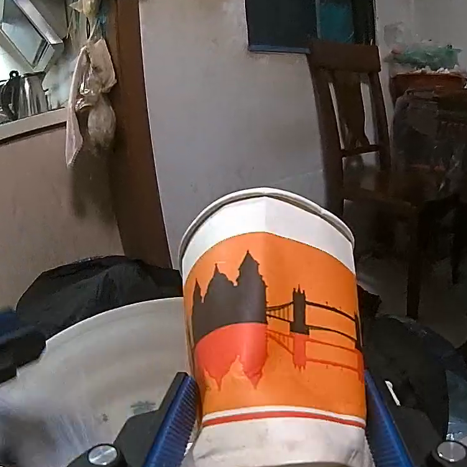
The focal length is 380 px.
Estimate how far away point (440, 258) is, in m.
1.481
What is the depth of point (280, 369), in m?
0.094
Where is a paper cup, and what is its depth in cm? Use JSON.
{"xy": [273, 330], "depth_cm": 9.8}
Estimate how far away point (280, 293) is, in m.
0.104
